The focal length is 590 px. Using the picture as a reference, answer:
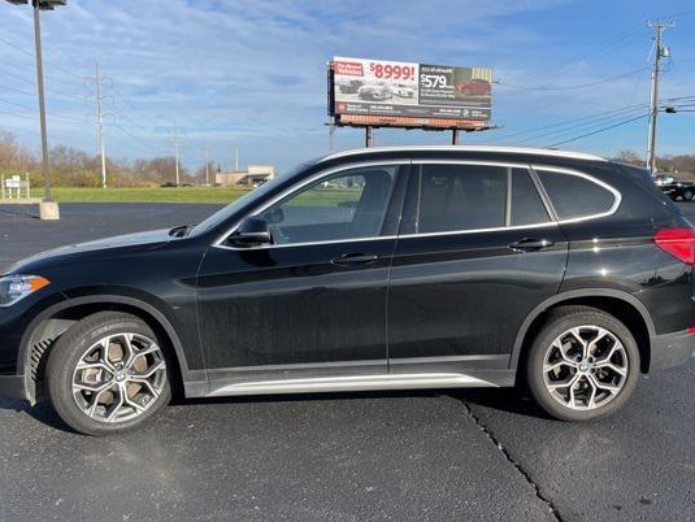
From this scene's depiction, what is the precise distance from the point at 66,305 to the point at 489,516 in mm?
2635

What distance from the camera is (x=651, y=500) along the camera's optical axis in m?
2.92

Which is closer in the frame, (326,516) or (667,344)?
(326,516)

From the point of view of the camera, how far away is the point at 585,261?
3.72 m

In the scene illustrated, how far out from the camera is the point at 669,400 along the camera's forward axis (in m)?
4.21

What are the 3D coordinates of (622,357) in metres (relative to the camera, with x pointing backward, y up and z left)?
(-3.83, -0.64, -1.81)

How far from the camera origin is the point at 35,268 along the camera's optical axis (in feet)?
11.9

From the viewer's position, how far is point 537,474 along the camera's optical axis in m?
3.19

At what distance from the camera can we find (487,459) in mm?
3358

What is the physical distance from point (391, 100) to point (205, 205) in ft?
74.9

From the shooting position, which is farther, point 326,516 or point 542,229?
point 542,229

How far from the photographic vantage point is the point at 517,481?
123 inches

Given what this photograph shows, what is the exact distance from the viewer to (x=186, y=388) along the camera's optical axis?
364 cm

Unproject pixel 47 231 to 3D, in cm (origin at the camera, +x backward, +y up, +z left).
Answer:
(-1638, 81, 833)

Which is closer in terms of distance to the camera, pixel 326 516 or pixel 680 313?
pixel 326 516

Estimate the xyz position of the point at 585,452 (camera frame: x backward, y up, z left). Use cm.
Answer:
(-344, -113, -141)

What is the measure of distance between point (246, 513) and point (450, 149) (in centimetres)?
252

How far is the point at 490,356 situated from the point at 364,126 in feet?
154

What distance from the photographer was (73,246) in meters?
4.24

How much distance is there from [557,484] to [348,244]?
1789 millimetres

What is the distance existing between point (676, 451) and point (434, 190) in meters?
2.13
